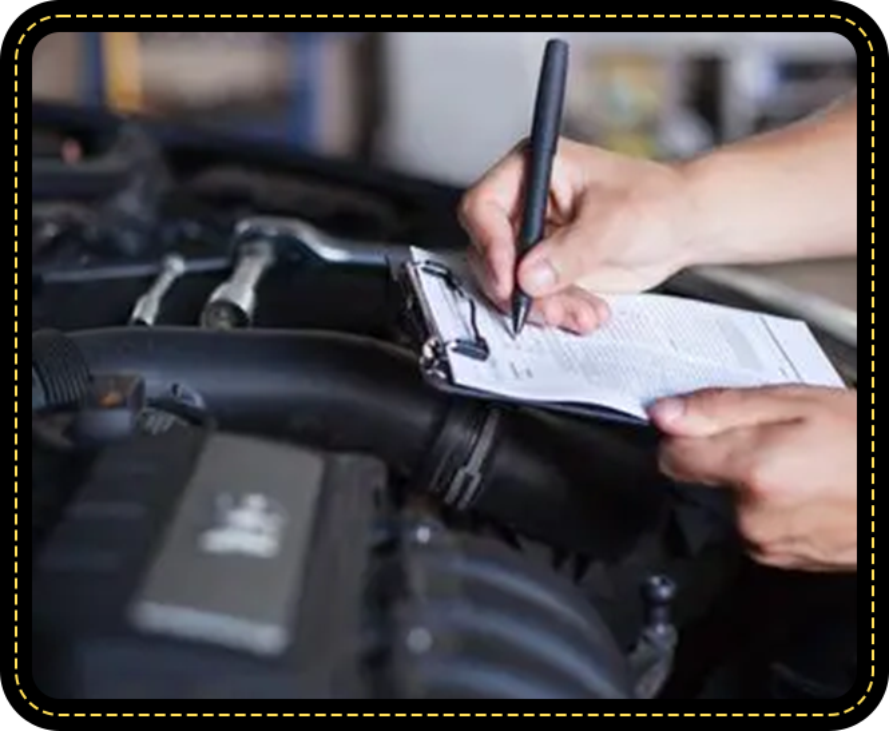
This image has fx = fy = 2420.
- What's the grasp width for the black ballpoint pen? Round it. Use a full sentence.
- The black ballpoint pen is approximately 1 centimetre in width.
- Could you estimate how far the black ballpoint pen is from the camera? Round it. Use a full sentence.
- The camera sees the black ballpoint pen at a depth of 127 centimetres.
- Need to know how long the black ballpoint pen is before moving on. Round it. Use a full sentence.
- Measured end to end, the black ballpoint pen is approximately 16 centimetres.
